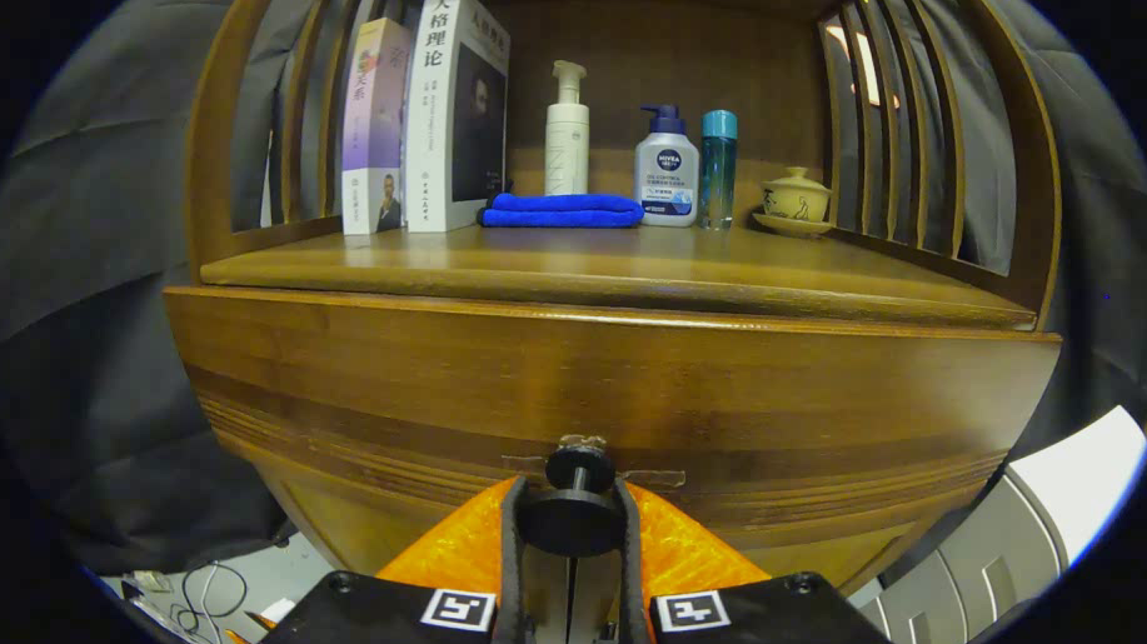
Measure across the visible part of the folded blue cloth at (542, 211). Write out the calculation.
Real size ≈ 13.5 cm
Endpoints: (480, 211), (643, 211)
Size in the image = 643 − 480 = 163 px
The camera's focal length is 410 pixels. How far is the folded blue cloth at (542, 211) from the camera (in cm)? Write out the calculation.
Depth = focal length × real size ÷ size in the image = 410 × 13.5 ÷ 163 = 34.0 cm
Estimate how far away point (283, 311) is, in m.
0.158
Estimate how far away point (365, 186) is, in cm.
28.0
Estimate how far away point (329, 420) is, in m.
0.177
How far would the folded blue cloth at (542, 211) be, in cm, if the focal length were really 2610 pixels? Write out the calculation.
Depth = focal length × real size ÷ size in the image = 2610 × 13.5 ÷ 163 = 216.2 cm
